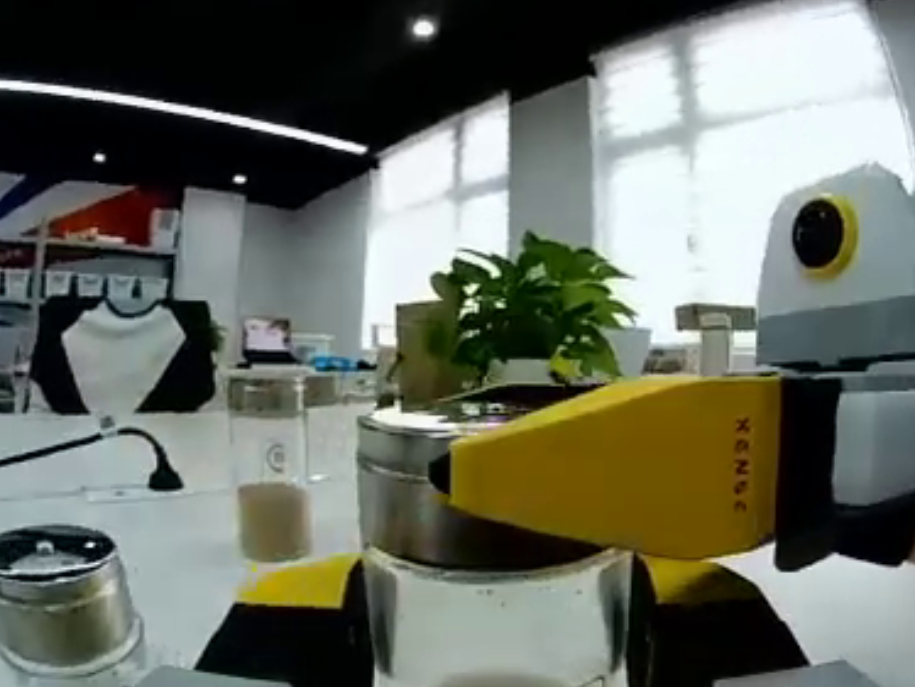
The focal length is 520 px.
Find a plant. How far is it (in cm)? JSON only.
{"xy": [544, 301], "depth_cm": 90.4}
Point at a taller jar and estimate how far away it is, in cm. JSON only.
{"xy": [495, 619], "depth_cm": 7.9}
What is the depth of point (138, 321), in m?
0.969
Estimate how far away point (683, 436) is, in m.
0.061
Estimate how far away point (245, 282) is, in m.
4.840
